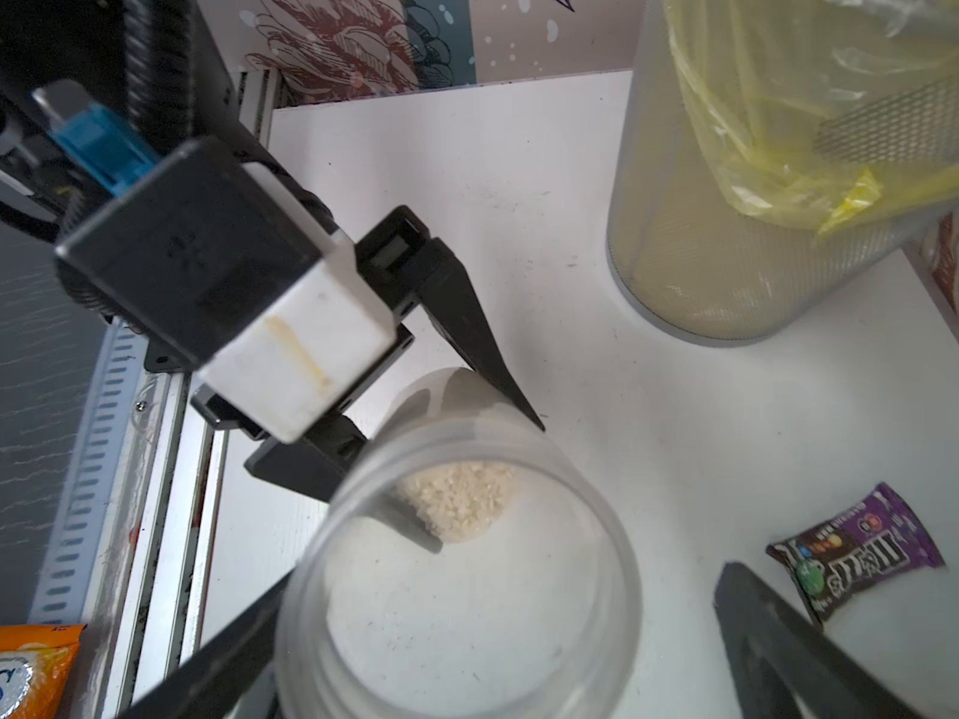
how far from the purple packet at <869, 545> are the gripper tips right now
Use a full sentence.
Distance from the claw tips to the purple packet at <869, 545> is estimated at 354 mm.
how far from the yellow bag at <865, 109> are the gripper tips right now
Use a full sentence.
Distance from the claw tips to the yellow bag at <865, 109> is estimated at 221 mm.
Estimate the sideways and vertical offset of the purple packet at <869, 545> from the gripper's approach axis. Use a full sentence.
The sideways and vertical offset from the gripper's axis to the purple packet at <869, 545> is 266 mm to the right and 173 mm down.
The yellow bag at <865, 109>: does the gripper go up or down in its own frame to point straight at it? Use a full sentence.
In the gripper frame, pointing straight at the yellow bag at <865, 109> requires the gripper to move up.
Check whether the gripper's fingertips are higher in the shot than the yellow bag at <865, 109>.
No.
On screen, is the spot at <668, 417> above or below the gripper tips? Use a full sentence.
The spot at <668, 417> appears above the gripper tips in the picture.
